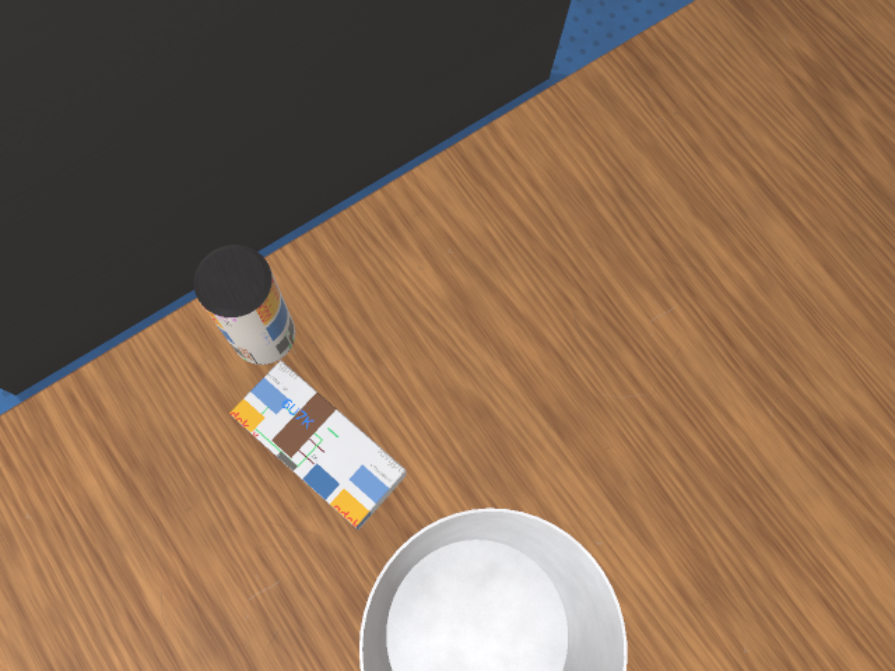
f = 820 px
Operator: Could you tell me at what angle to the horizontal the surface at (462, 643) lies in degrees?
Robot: 0
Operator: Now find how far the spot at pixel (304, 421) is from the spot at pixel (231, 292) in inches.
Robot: 4.9
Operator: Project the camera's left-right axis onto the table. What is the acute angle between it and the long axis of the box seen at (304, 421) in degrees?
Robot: 41
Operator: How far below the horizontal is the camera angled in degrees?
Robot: 73
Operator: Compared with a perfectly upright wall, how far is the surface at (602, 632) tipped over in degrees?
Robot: 5
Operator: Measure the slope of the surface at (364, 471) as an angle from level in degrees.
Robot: 0
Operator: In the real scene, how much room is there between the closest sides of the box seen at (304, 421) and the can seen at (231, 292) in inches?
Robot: 0.4
